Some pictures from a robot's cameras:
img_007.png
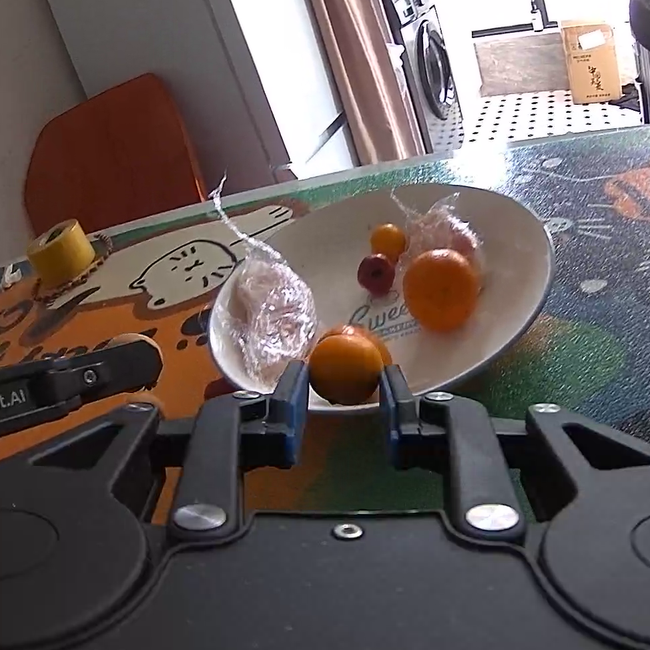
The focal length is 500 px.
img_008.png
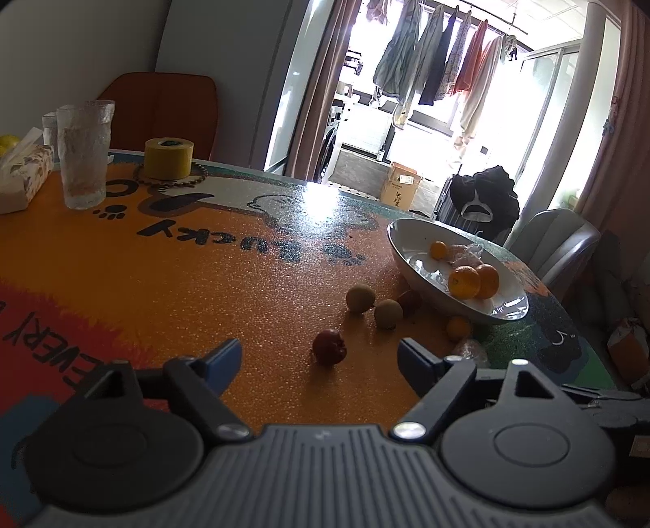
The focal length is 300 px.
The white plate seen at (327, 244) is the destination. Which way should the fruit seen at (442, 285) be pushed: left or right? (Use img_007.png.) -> left
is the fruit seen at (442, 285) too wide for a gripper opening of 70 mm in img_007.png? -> no
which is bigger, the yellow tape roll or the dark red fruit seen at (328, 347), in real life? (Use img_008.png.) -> the yellow tape roll
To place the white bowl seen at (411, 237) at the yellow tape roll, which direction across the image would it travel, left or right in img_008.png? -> left
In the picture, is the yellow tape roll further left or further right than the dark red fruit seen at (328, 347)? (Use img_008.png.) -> left
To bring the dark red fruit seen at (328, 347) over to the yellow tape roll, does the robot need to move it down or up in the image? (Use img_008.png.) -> up
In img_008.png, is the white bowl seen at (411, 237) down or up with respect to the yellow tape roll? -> down
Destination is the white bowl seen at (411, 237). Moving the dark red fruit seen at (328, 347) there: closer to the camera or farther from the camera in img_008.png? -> farther
